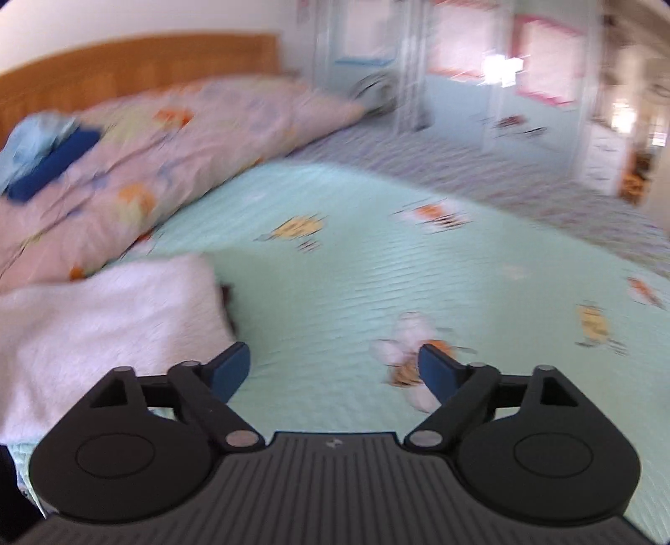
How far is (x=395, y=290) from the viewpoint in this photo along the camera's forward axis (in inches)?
16.67

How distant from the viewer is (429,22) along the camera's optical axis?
1.67m

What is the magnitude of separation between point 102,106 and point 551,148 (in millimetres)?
2690

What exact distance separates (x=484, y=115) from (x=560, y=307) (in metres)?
2.10

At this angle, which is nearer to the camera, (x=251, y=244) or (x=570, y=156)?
(x=251, y=244)

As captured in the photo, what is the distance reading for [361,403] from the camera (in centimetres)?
28.0

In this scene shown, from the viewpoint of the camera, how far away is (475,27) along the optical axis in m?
1.56

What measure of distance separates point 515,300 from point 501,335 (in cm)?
8.9

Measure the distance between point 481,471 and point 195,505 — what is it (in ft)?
0.16

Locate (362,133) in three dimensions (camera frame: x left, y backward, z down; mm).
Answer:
(-106, -1296, -626)

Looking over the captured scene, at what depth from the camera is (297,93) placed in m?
1.08

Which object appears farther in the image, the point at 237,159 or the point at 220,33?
the point at 220,33

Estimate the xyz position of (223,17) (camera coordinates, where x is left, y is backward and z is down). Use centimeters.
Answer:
(60.3, -113.4, -133.6)

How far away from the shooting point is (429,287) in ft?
1.42

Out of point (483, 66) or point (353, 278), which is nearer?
point (353, 278)

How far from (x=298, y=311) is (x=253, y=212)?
11.39 inches

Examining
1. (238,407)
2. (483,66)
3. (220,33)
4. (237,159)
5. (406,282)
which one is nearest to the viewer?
(238,407)

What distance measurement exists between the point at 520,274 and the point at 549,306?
8.3cm

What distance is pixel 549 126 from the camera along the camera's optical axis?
1765 millimetres

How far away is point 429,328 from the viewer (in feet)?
1.21

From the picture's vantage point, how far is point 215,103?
0.79 m

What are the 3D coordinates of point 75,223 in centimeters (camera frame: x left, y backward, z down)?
(46.0, -39.4, -8.7)

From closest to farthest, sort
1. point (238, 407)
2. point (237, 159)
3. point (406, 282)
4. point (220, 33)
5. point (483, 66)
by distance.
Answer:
point (238, 407)
point (406, 282)
point (237, 159)
point (220, 33)
point (483, 66)
